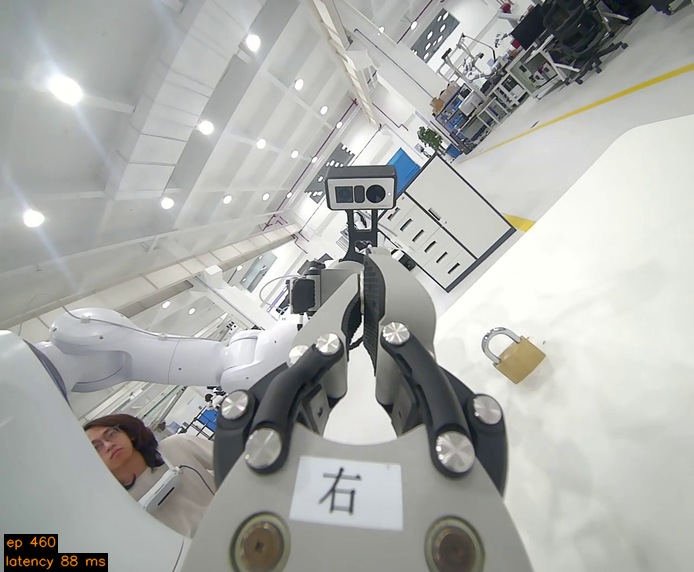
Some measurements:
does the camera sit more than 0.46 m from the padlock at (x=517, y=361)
No.
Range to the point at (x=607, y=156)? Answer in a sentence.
The point at (x=607, y=156) appears at a camera distance of 0.4 m.
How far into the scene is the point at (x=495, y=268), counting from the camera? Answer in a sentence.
Relative to the camera, the point at (x=495, y=268) sits at a depth of 0.5 m.
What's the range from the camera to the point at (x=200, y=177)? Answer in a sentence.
The range from the camera to the point at (x=200, y=177) is 4.2 m.
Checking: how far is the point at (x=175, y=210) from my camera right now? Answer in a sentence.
From where the picture was taken, the point at (x=175, y=210) is about 4.2 m away.
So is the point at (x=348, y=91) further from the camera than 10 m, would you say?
No.
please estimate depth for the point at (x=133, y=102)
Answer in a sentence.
Measured from the camera, the point at (x=133, y=102) is 2.5 m away.
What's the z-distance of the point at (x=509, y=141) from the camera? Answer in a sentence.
Looking through the camera, the point at (x=509, y=141) is about 4.2 m away.
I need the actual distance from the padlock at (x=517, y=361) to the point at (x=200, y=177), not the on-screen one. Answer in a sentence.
From the padlock at (x=517, y=361) to the point at (x=200, y=177) it is 5.0 m.
